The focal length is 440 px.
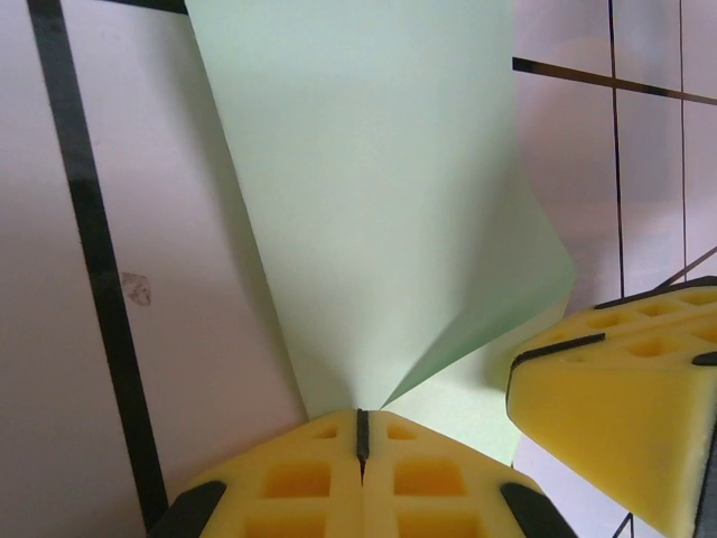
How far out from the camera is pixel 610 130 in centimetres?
18.3

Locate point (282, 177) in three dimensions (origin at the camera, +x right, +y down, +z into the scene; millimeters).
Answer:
(-14, -18, 83)

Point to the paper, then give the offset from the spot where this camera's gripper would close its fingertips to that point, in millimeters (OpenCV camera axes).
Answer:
(370,202), offset (2, -49, 3)

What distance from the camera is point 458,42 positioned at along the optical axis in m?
0.116

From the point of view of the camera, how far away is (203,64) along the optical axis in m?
0.073

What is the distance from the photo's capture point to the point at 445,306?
0.375 feet

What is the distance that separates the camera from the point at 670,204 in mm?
240

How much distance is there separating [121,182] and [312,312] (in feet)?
0.133

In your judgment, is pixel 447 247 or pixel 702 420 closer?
pixel 702 420

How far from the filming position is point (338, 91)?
91 mm

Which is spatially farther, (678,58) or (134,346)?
(678,58)

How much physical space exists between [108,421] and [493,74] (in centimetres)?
12.6

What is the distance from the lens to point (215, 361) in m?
0.076

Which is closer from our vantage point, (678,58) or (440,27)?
(440,27)

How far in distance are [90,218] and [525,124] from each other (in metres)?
0.126

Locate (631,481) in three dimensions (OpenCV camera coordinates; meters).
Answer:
(0.054, 0.041, 0.086)

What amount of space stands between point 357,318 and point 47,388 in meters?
0.056

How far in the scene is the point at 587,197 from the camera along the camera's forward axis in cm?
17.1
